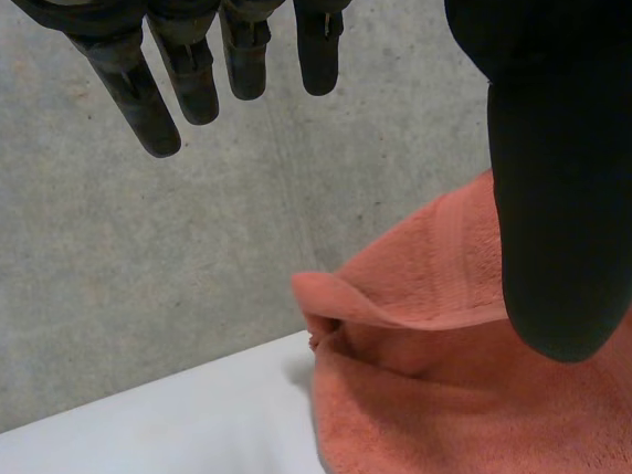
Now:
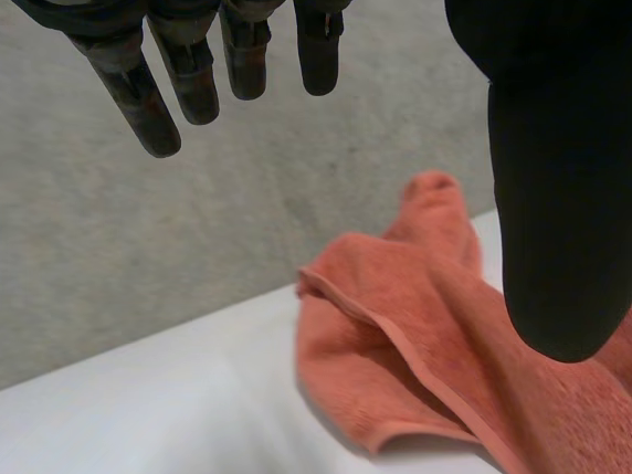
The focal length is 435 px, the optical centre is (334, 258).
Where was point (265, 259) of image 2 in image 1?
[294, 302]
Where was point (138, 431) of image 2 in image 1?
[183, 470]
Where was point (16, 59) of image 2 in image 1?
[89, 128]
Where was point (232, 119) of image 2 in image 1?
[270, 177]
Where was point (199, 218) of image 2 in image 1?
[236, 265]
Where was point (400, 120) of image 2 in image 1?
[424, 176]
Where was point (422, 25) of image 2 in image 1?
[448, 89]
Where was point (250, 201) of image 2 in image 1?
[282, 250]
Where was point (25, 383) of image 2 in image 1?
[80, 409]
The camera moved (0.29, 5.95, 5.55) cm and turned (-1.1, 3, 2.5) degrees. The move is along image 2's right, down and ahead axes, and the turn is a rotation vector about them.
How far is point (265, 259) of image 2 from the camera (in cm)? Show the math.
Match in image 1: (294, 302)
Lens distortion: small
Without the rotation = (294, 302) rotated by (1.1, -3, -2.5) degrees = (273, 296)
Disparity in y = 296 - 259 = 37 px
Pixels from centre = 296 - 258 = 38 px
Depth = (focal length · move down - pixels from centre · move ahead) / disparity = (435 · 5.95 - 38 · 5.55) / 37 = (2588.25 - 210.9) / 37 = 2377.35 / 37 = 64.3 cm
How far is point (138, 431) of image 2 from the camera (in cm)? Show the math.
Match in image 1: (183, 470)
Lens distortion: small
Without the rotation = (183, 470) rotated by (1.1, -3, -2.5) degrees = (168, 471)
Disparity in y = 471 - 431 = 40 px
Pixels from centre = 471 - 258 = 213 px
Depth = (focal length · move down - pixels from centre · move ahead) / disparity = (435 · 5.95 - 213 · 5.55) / 40 = (2588.25 - 1182.15) / 40 = 1406.1 / 40 = 35.2 cm
